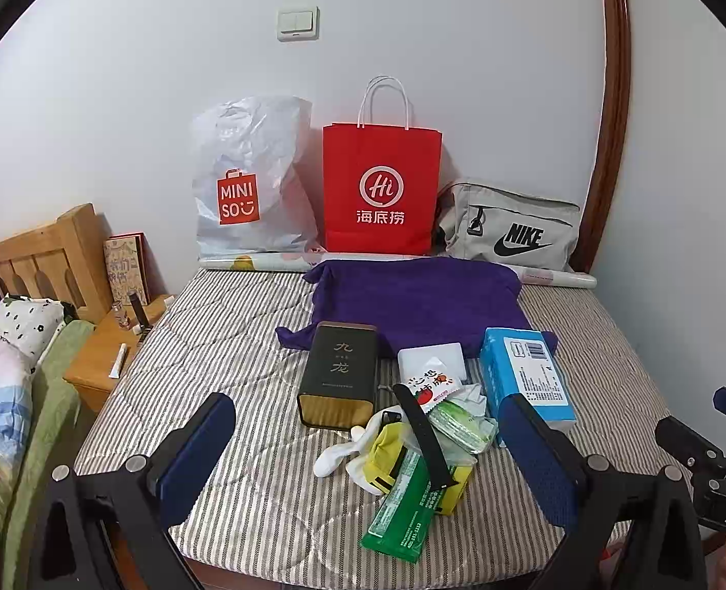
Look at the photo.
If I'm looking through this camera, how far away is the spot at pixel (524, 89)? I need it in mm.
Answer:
The distance between the camera and the spot at pixel (524, 89) comes out to 557mm.
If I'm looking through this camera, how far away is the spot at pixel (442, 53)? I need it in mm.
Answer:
The distance between the camera and the spot at pixel (442, 53) comes out to 524mm.
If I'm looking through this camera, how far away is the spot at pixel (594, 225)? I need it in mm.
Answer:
The distance between the camera and the spot at pixel (594, 225) comes out to 696mm.
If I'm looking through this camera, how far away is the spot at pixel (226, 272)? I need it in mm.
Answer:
The distance between the camera and the spot at pixel (226, 272) comes out to 605mm.
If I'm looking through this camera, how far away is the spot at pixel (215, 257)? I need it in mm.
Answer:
The distance between the camera and the spot at pixel (215, 257) comes out to 595mm.
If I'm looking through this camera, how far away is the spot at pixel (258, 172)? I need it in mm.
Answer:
The distance between the camera and the spot at pixel (258, 172) comes out to 521mm.
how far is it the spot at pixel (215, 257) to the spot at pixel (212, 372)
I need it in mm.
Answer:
The distance separating the spot at pixel (215, 257) and the spot at pixel (212, 372) is roughly 290mm.
